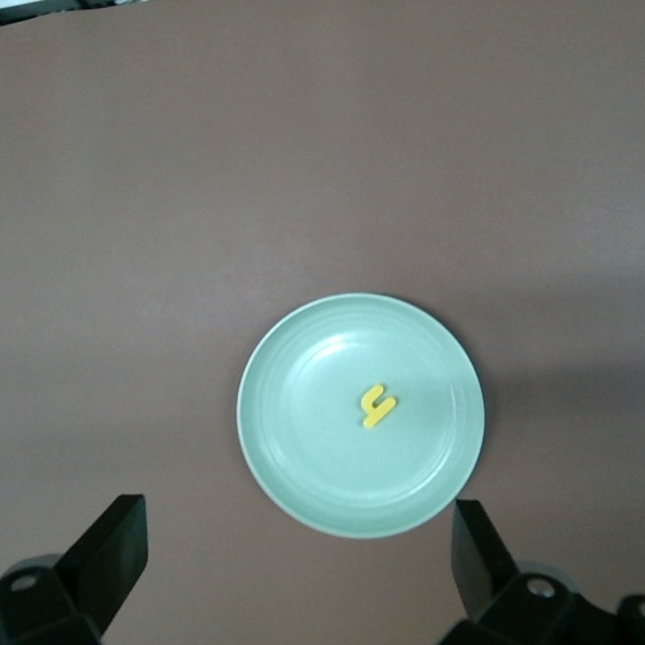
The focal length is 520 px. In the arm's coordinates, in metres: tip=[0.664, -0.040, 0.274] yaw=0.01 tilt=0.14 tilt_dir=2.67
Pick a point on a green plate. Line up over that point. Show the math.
Green plate: pixel (360, 414)
Spot straight below the gripper: (361, 394)
Offset right in the image ≈ -0.001 m
Offset up in the image ≈ -0.017 m
Image right, in the arm's axes = (cos(yaw), sin(yaw)) = (cos(0.01), sin(0.01)) = (1.000, 0.010)
Image up, in the arm's axes = (-sin(yaw), cos(yaw)) = (-0.010, 1.000)
Move = offset right * image right + offset up * image up = -0.001 * (1.000, 0.010) + (-0.017) * (-0.010, 1.000) = (-0.001, -0.017) m
New position = tip + move = (0.664, -0.040) + (-0.001, -0.017) = (0.663, -0.057) m
Distance to move = sqrt((-0.001)^2 + (-0.017)^2) = 0.017 m
Lined up before the move (within 0.02 m)? 0.017 < 0.02, so yes
